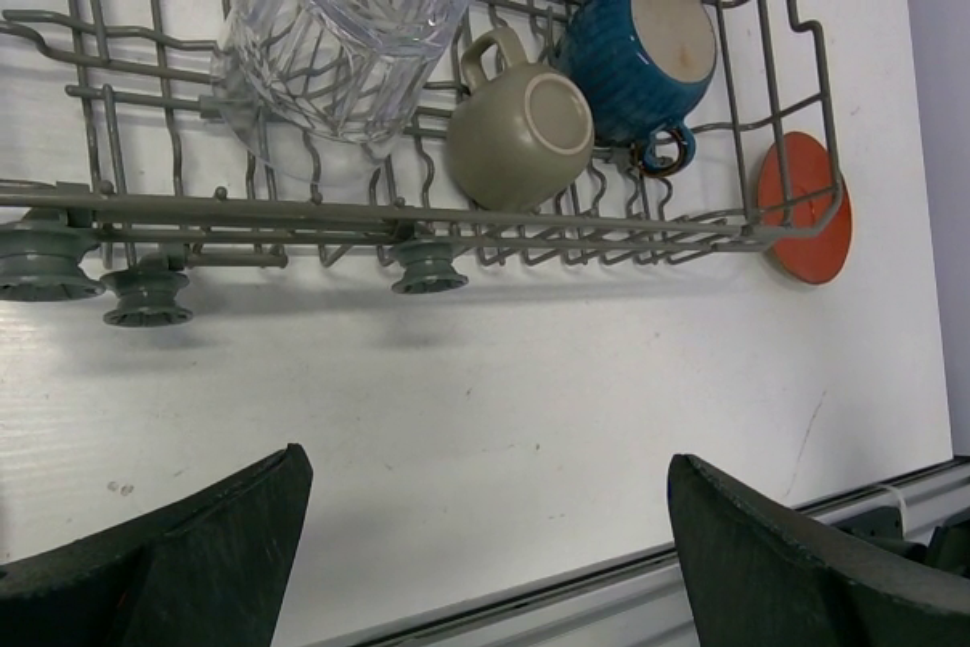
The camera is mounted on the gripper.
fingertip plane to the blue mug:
25.7 cm
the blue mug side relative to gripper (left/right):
right
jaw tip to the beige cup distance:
19.7 cm
